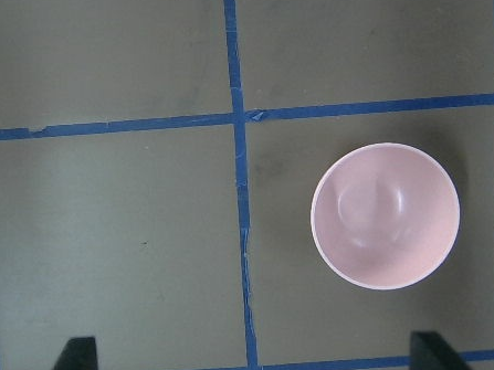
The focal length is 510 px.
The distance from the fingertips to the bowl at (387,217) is 33 centimetres.
